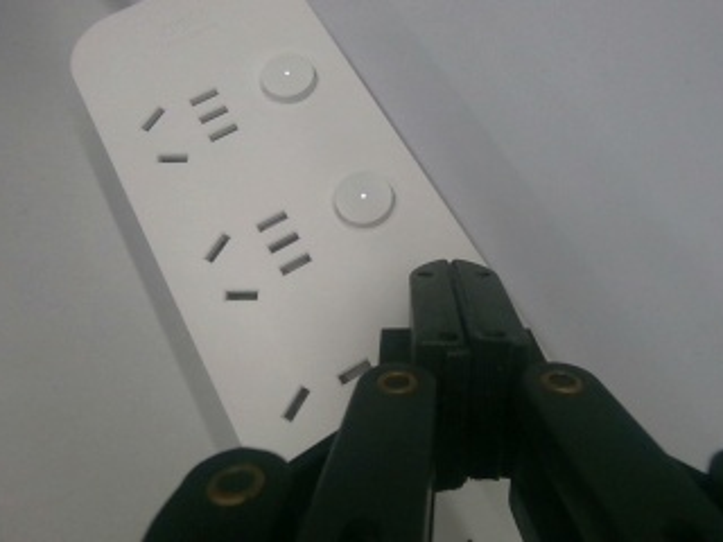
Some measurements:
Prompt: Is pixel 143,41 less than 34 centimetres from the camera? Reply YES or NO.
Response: YES.

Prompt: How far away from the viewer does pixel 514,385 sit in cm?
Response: Its depth is about 6.9 centimetres.

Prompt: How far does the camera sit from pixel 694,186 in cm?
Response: I'd estimate 15.0 centimetres.

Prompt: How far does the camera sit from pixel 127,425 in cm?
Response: Maybe 13.9 centimetres.

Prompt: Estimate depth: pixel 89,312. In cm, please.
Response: Somewhere near 15.0 centimetres.

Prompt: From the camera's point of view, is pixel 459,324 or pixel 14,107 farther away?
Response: Pixel 14,107, it's more distant.

